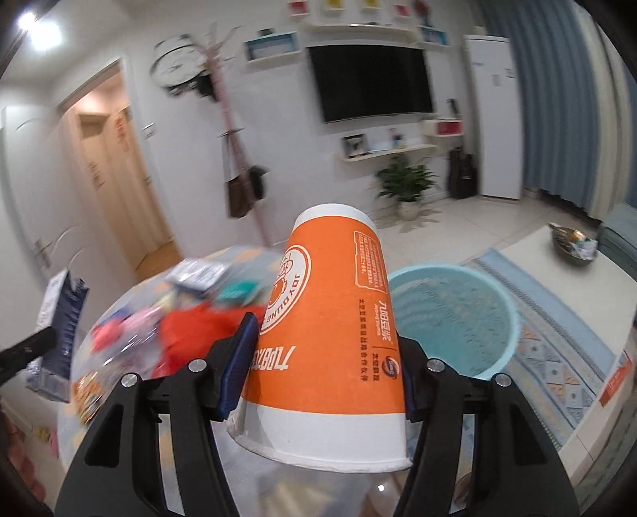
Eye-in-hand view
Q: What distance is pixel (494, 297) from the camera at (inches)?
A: 13.8
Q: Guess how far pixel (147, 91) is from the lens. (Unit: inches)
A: 43.2
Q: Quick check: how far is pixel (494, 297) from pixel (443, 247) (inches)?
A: 53.2
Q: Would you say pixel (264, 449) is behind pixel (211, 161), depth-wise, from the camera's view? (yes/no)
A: No.
